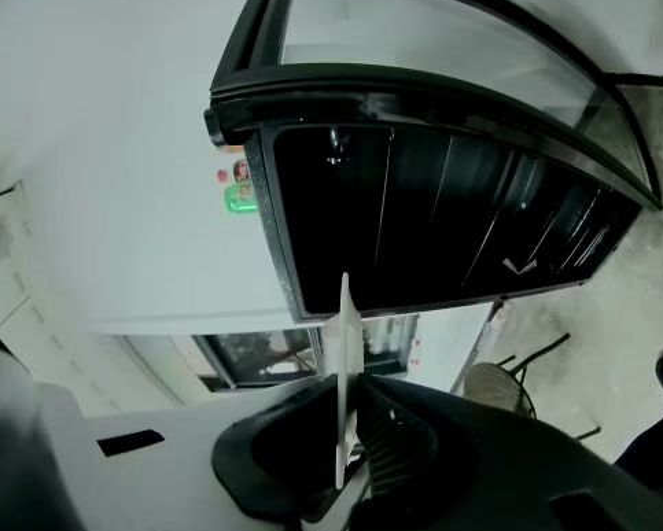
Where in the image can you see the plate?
(345, 351)

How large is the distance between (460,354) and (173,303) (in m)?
1.570

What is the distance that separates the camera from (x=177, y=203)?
559 millimetres

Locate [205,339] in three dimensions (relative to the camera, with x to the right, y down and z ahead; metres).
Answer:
(-0.843, 0.478, 1.233)

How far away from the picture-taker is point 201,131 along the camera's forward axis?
0.446 metres

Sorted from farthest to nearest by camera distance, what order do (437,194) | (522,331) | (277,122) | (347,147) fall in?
(522,331), (437,194), (347,147), (277,122)

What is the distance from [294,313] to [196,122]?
530mm

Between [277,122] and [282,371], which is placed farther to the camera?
[282,371]

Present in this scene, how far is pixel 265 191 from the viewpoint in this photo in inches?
9.09

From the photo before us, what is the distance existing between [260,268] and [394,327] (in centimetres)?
109.1

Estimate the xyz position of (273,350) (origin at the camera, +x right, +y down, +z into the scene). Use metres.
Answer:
(-0.413, 0.594, 1.382)

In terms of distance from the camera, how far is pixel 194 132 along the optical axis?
0.443 metres

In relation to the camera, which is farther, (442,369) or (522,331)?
(442,369)

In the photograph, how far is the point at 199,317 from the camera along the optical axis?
0.835 meters

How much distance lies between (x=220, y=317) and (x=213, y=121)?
2.823 feet

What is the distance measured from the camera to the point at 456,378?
123.5cm

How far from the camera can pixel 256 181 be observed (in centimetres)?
22.3

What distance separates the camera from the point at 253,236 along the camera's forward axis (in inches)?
25.96
